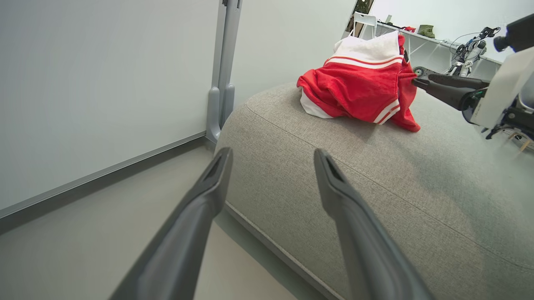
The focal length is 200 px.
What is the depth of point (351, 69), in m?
0.32
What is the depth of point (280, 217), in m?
0.35
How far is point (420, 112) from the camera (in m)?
0.49
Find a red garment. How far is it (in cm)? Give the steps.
Position in the image: (360, 88)
Edges: (302, 89), (410, 81)
Size in the image = √((410 - 302)² + (89 - 81)²) = 108 px
Physical size ≈ 17.3 cm
Depth = focal length · physical size / size in the image = 200 · 17.3 / 108 = 32.0 cm
